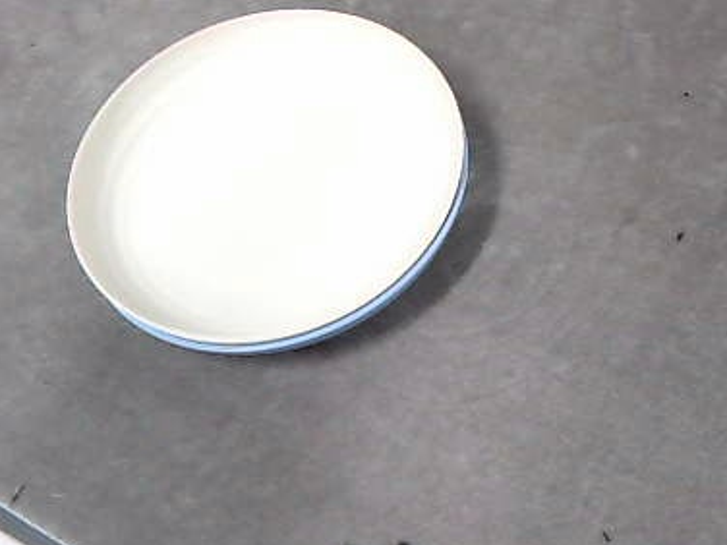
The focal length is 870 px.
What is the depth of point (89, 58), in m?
0.556
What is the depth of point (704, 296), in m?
0.383
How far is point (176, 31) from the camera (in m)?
0.552
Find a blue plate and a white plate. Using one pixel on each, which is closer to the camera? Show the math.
Blue plate: at (385, 298), depth ≈ 39.6 cm
White plate: at (263, 176), depth ≈ 46.1 cm
Depths: 39.6 < 46.1
Closer: blue plate
